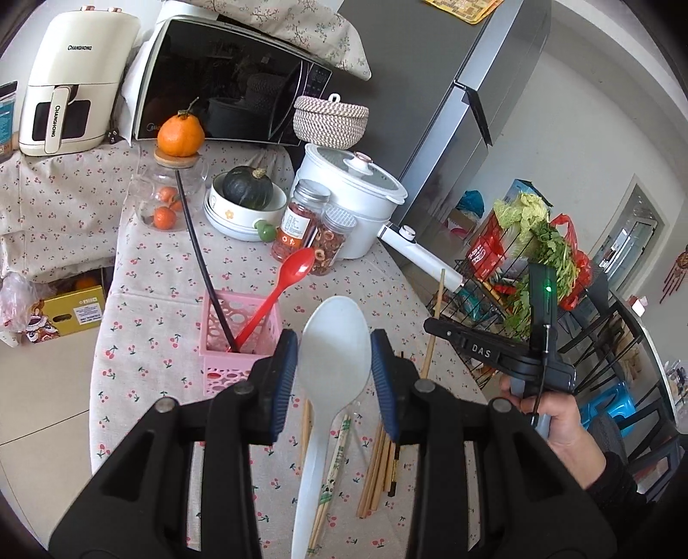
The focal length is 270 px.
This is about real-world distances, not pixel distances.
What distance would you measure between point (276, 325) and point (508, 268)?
530 mm

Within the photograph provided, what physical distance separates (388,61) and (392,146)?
29.5 cm

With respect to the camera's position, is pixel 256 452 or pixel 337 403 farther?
pixel 256 452

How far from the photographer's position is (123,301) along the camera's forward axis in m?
0.26

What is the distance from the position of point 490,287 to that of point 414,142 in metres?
0.44

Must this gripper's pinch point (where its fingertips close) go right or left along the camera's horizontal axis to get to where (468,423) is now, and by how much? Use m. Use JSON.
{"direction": "right", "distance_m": 0.042}

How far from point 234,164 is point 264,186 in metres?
0.24

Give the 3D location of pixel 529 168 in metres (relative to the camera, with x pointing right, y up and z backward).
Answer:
(2.061, 1.066, -2.050)

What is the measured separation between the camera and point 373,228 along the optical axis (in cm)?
51.4

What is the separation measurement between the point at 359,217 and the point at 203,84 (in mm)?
410

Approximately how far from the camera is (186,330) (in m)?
0.29

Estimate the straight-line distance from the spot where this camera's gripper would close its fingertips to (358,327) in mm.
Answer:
19

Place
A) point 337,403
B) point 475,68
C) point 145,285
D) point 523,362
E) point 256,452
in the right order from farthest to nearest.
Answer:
point 475,68
point 145,285
point 256,452
point 523,362
point 337,403

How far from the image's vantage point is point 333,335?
0.455 ft

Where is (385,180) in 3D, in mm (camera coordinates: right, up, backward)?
(116, 195, -541)

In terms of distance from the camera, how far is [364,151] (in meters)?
0.76

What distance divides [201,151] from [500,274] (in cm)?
75.5

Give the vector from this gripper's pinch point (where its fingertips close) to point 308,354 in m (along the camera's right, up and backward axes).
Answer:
(-0.012, -0.009, -0.002)

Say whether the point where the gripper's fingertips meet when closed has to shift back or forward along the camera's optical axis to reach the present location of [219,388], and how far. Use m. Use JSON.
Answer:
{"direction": "forward", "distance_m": 0.104}

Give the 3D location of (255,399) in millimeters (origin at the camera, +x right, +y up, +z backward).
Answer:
(-24, -41, -74)

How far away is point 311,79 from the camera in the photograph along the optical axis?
529 millimetres

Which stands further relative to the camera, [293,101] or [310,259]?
[293,101]

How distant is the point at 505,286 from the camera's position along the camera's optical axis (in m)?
0.52

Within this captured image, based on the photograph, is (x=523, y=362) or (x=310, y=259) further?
(x=310, y=259)

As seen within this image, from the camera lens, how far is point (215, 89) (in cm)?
39.8

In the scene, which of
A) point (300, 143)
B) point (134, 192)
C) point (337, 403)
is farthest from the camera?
point (300, 143)

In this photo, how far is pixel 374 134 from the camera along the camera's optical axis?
0.72m
